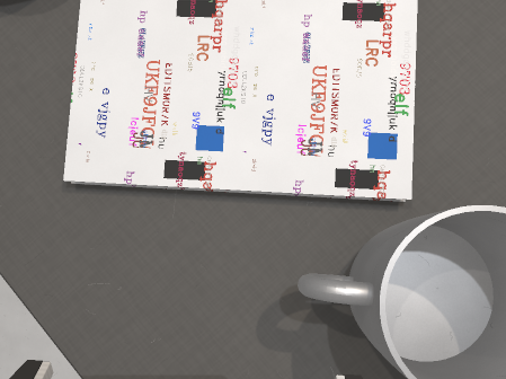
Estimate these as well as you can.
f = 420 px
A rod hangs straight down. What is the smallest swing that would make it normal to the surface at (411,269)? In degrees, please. 0 deg
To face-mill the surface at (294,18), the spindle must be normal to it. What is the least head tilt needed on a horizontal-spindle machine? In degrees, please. 90 deg
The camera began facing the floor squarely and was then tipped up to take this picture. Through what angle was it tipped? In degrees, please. 8 deg
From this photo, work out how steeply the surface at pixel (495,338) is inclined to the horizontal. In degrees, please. 87 deg
